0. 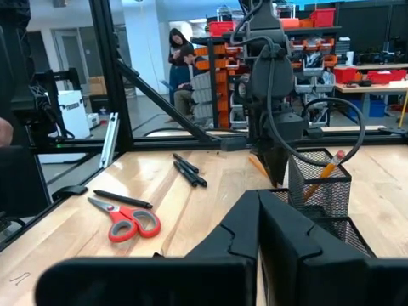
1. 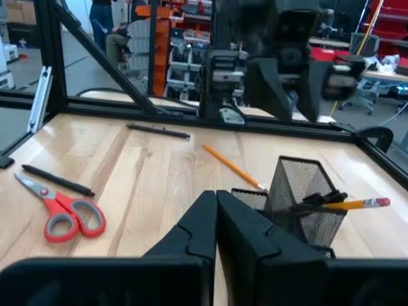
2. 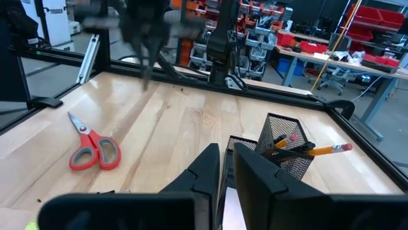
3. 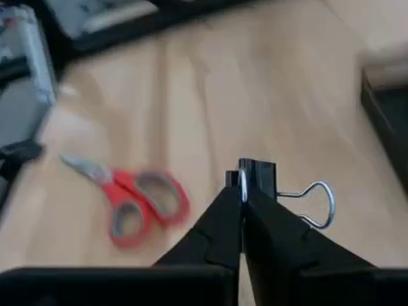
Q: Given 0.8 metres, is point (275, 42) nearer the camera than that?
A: Yep
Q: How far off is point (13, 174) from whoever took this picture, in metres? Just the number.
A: 0.39
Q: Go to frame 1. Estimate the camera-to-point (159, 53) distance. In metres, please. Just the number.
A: 2.33
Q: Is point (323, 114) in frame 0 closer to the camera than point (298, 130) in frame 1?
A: Nope
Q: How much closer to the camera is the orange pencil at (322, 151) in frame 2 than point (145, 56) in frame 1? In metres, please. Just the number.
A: 2.18
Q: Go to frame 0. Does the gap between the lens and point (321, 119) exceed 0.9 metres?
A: Yep
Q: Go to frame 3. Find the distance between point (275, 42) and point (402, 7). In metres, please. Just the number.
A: 0.16
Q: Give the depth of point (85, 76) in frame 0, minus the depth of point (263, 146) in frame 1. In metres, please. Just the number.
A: 3.56
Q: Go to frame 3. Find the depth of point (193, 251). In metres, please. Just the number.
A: 0.07
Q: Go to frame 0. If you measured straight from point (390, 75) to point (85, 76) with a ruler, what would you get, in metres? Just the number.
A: 3.88
